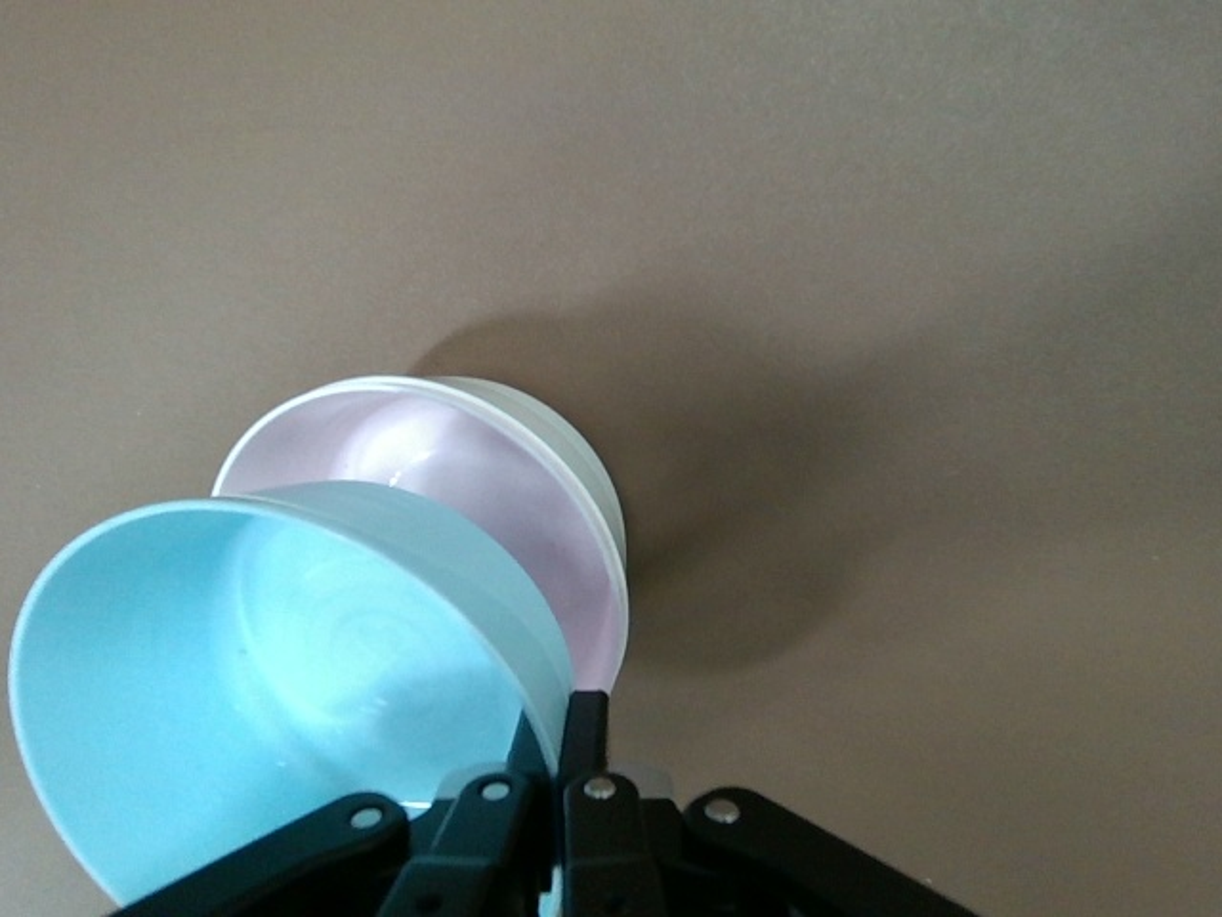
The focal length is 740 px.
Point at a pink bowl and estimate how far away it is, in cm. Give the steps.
Pixel: (430, 461)
Opposite edges: (290, 401), (625, 581)
Apparent size = sqrt((625 - 290)^2 + (581 - 401)^2) = 380 px
Actual size: about 10.3 cm
Distance from the camera = focal length * actual size / apparent size = 740 * 10.3 / 380 = 20.1 cm
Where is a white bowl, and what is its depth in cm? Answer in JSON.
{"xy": [589, 480], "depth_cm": 20.2}
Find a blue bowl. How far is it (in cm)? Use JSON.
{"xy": [270, 669], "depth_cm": 18.2}
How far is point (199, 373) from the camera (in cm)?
24.7
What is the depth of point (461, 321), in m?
0.22
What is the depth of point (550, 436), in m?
0.20
